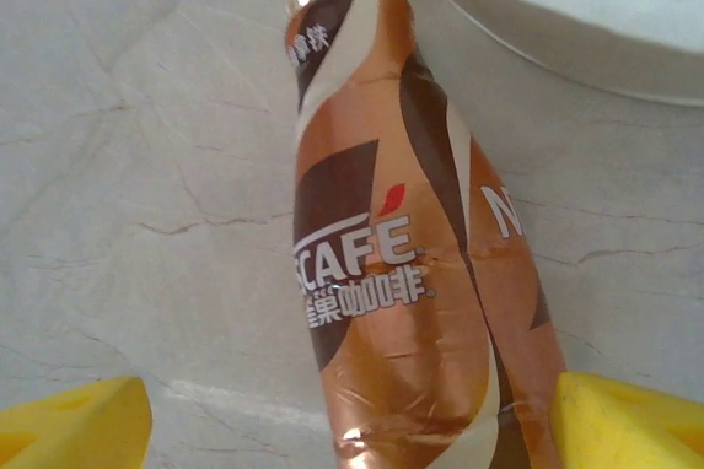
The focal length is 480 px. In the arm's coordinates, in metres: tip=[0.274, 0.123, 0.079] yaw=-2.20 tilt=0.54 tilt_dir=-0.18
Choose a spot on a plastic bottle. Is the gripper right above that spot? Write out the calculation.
Plastic bottle: pixel (396, 291)
Going straight down, the gripper lands at: (357, 388)
Offset right in the image ≈ 0.009 m
Offset up in the image ≈ 0.020 m
Image right, in the arm's axes = (cos(yaw), sin(yaw)) = (cos(-2.20), sin(-2.20)) = (-0.589, -0.808)
Image up, in the arm's axes = (-sin(yaw), cos(yaw)) = (0.808, -0.589)
Move = offset right * image right + offset up * image up = 0.009 * (-0.589, -0.808) + 0.020 * (0.808, -0.589) = (0.011, -0.019) m
Target = tip + move = (0.274, 0.123) + (0.011, -0.019) = (0.285, 0.104) m
Distance to move = sqrt(0.011^2 + (-0.019)^2) = 0.022 m
Lined up (within 0.02 m)? 0.022 >= 0.02, so no
